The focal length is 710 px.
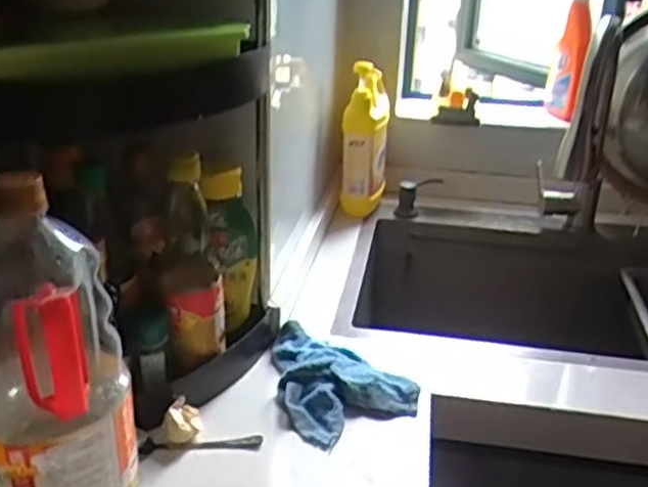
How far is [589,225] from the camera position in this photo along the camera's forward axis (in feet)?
3.83

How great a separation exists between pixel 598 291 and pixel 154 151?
32.10 inches

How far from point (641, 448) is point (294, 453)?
1.208ft

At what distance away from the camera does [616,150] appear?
3.914 ft

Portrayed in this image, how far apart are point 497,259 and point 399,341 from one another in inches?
16.71

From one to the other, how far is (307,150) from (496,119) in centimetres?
44.6

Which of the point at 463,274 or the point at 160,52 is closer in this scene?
the point at 160,52

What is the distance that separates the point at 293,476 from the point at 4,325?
11.55 inches

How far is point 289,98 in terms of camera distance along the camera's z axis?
3.530 feet

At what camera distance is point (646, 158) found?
1.18m

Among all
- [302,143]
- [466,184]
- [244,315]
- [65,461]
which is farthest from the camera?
[466,184]

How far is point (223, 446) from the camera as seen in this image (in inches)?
26.81

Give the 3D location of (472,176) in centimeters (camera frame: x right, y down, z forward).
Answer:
(25.9, -11.6, 123.1)

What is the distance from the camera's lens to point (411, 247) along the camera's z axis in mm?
1192

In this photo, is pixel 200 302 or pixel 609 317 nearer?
pixel 200 302

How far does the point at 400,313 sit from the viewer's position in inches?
50.31

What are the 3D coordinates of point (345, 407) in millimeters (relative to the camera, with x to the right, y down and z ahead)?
(22, 166, 719)

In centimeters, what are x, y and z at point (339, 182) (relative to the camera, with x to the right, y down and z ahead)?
(2.6, -9.9, 115.8)

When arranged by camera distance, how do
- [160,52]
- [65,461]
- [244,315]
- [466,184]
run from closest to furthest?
1. [65,461]
2. [160,52]
3. [244,315]
4. [466,184]

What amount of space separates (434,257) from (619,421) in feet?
1.67

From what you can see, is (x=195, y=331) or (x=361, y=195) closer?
(x=195, y=331)

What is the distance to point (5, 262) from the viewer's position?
19.18 inches

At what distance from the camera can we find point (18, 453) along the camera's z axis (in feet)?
1.68
